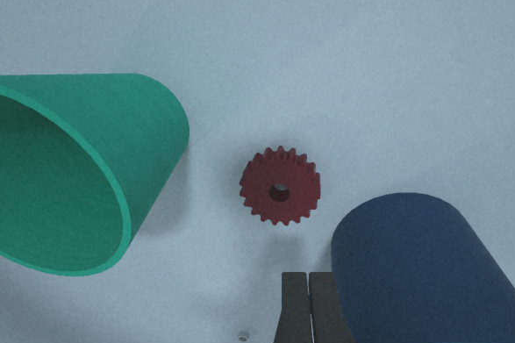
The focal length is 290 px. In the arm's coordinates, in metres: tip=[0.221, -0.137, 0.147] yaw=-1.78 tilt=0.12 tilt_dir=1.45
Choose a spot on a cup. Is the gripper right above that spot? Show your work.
Cup: at (65, 182)
Where the gripper would land: (311, 198)
Error right in the image ≈ -0.125 m
Error up in the image ≈ 0.019 m
Image right, in the arm's axes = (cos(yaw), sin(yaw)) = (cos(-1.78), sin(-1.78)) = (-0.208, -0.978)
Image up, in the arm's axes = (-sin(yaw), cos(yaw)) = (0.978, -0.208)
Move = error right · image right + error up · image up = -0.125 · (-0.208, -0.978) + 0.019 · (0.978, -0.208) = (0.045, 0.118) m
Goal = tip + move = (0.221, -0.137) + (0.045, 0.118) = (0.266, -0.019) m
Distance to move = √(0.045² + 0.118²) = 0.126 m
Lined up (within 0.02 m)? 0.126 ≥ 0.02, so no
